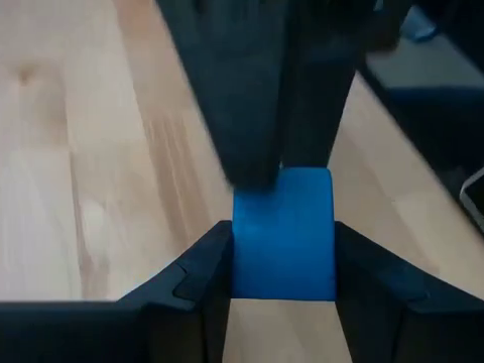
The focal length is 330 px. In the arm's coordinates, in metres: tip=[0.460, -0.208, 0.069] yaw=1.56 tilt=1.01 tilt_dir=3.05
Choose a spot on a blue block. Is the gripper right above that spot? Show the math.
Blue block: pixel (283, 234)
Spot straight below the gripper: (279, 242)
Offset right in the picture ≈ -0.003 m
Offset up in the picture ≈ -0.006 m (as if seen from straight overhead; perspective puts the point's pixel above the landing spot)
Picture right, in the arm's axes = (cos(yaw), sin(yaw)) = (cos(1.56), sin(1.56)) = (0.011, 1.000)
Picture up, in the arm's axes = (-sin(yaw), cos(yaw)) = (-1.000, 0.011)
Move = offset right · picture right + offset up · picture up = -0.003 · (0.011, 1.000) + (-0.006) · (-1.000, 0.011) = (0.006, -0.003) m
Target = tip + move = (0.460, -0.208) + (0.006, -0.003) = (0.466, -0.211) m
Length of the move = √(0.006² + (-0.003)²) = 0.007 m
Lined up (within 0.02 m)? 0.007 < 0.02, so yes
